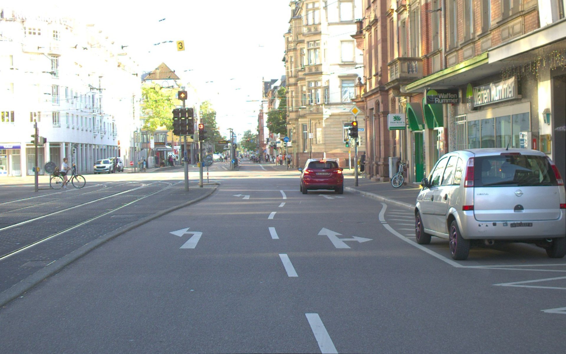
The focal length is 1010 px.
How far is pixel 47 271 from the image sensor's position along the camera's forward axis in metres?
12.6

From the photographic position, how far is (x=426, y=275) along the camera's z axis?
509 inches

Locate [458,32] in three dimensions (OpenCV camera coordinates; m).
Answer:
(6.35, -5.01, 36.12)

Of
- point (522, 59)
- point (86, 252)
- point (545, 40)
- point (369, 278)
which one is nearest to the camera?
point (369, 278)

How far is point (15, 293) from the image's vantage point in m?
10.5

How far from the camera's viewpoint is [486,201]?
47.1 ft

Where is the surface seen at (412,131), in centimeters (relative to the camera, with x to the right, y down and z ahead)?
(608, -191, 4665)

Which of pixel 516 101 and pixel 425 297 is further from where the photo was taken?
pixel 516 101

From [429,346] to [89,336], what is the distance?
2.81 m

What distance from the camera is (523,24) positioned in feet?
87.6

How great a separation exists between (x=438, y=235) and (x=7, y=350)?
34.5ft

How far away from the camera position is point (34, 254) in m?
14.9

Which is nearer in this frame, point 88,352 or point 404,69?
point 88,352

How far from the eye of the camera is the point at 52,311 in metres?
9.77

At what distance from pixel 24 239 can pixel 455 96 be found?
19.1m

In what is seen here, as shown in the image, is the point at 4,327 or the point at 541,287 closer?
the point at 4,327

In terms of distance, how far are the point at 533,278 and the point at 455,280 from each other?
1.01 metres

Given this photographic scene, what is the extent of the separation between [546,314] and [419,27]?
3436cm

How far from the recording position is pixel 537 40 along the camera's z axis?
2140cm

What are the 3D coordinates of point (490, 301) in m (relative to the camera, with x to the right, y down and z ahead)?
(2.22, 1.35, 10.71)

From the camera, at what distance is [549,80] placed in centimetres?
2478

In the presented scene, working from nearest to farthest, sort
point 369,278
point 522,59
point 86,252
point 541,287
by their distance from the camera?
point 541,287
point 369,278
point 86,252
point 522,59

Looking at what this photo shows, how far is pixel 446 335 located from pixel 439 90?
25.4 metres
